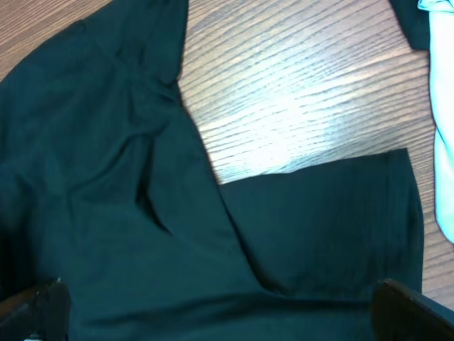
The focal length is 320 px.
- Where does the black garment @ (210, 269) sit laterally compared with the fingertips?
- 1.3 cm left
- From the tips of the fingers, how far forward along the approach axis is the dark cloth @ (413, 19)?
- 27.8 cm
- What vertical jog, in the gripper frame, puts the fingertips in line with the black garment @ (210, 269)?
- 18.5 cm down
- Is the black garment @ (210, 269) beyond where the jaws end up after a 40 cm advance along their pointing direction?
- no
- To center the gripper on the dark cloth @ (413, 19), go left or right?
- right
